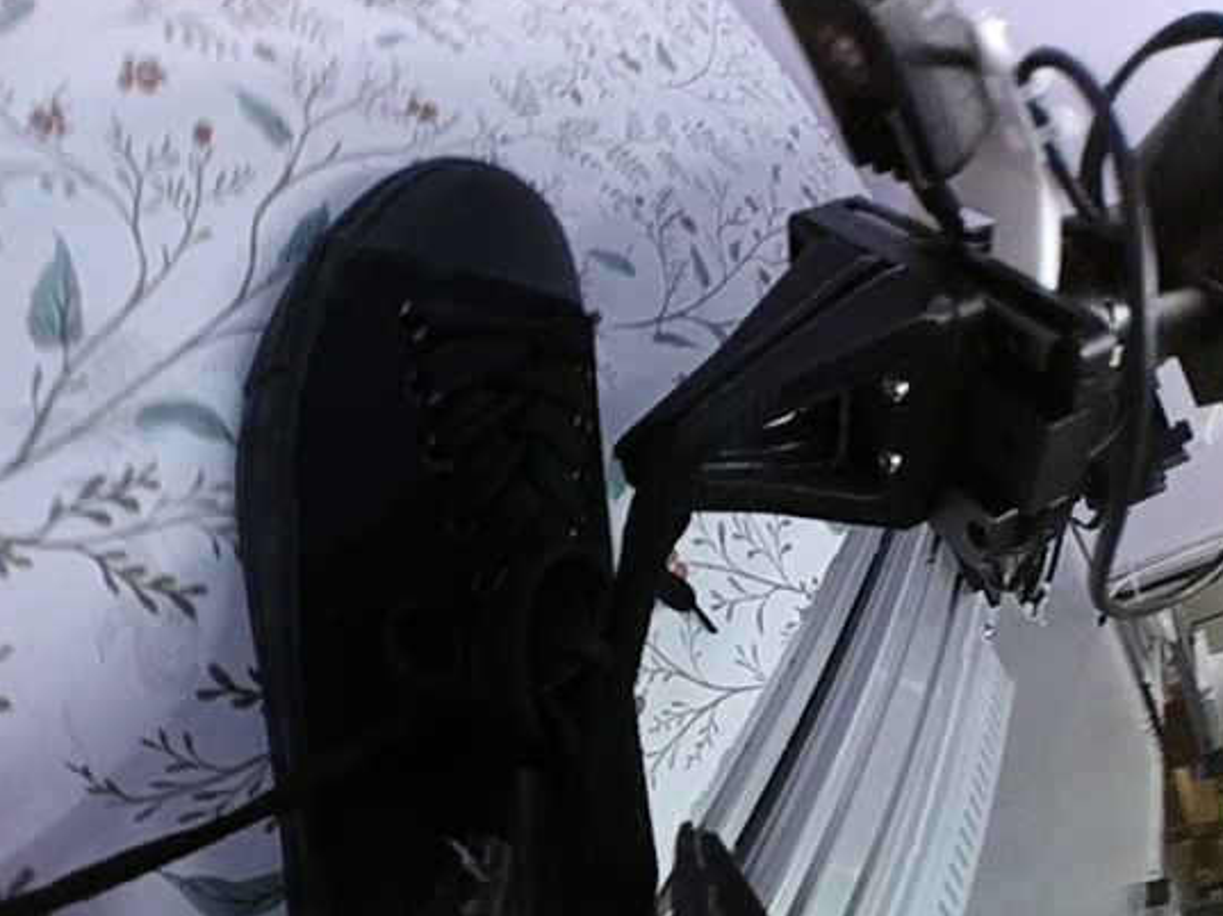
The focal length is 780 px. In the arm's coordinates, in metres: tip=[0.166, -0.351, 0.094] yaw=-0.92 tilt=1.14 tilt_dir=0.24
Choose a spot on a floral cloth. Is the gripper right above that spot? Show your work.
Floral cloth: pixel (167, 105)
Where the gripper would land: (396, 862)
Gap right in the image ≈ -0.095 m
Gap up in the image ≈ 0.183 m
Image right, in the arm's axes = (cos(yaw), sin(yaw)) = (cos(-0.92), sin(-0.92)) = (0.606, -0.796)
Image up, in the arm's axes = (-sin(yaw), cos(yaw)) = (0.796, 0.606)
Move = gap right × image right + gap up × image up = -0.095 × (0.606, -0.796) + 0.183 × (0.796, 0.606) = (0.088, 0.187) m
Target = tip + move = (0.166, -0.351) + (0.088, 0.187) = (0.254, -0.164) m
Length of the move = √(0.088² + 0.187²) = 0.207 m
Lined up (within 0.02 m)? 0.207 ≥ 0.02, so no
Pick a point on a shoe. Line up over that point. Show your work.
Shoe: pixel (424, 509)
Where the gripper would land: (396, 862)
Gap right in the image ≈ -0.008 m (measured parallel to the ground, though from here the point appears right of the landing spot)
Gap up in the image ≈ 0.067 m
Image right, in the arm's axes = (cos(yaw), sin(yaw)) = (cos(-0.92), sin(-0.92)) = (0.606, -0.796)
Image up, in the arm's axes = (-sin(yaw), cos(yaw)) = (0.796, 0.606)
Move = gap right × image right + gap up × image up = -0.008 × (0.606, -0.796) + 0.067 × (0.796, 0.606) = (0.048, 0.047) m
Target = tip + move = (0.166, -0.351) + (0.048, 0.047) = (0.214, -0.304) m
Length of the move = √(0.048² + 0.047²) = 0.067 m
Lined up to begin with (within 0.02 m)? 0.067 ≥ 0.02, so no
